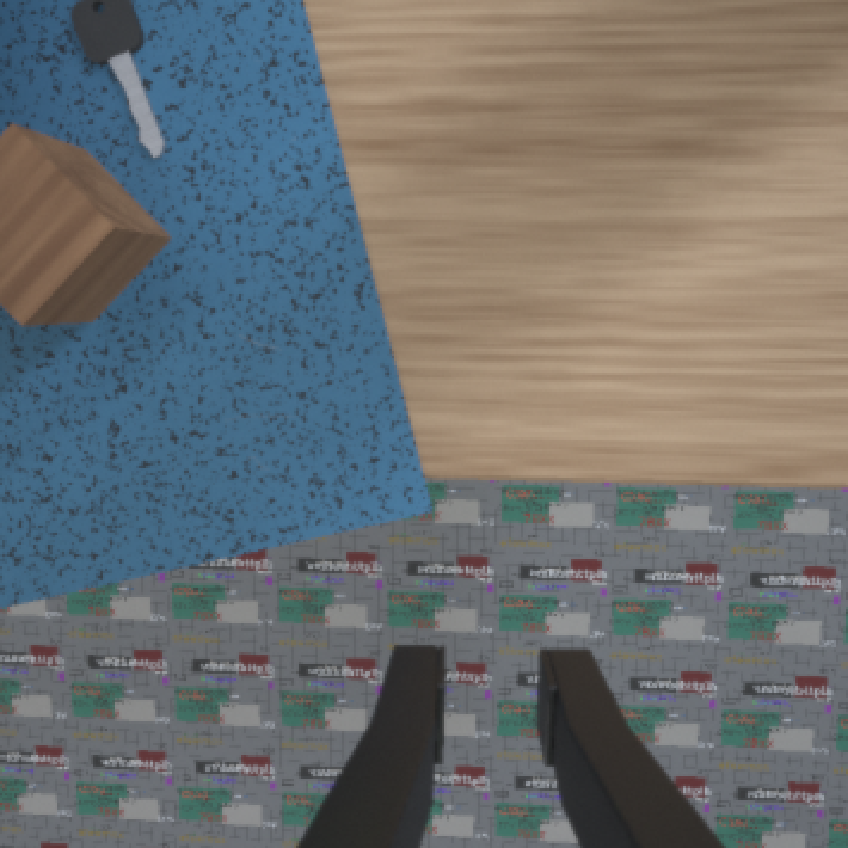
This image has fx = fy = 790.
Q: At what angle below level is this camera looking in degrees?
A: 80
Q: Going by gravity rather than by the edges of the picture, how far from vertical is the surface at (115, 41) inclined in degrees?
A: 88
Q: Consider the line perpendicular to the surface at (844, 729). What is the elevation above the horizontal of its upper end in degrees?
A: 90
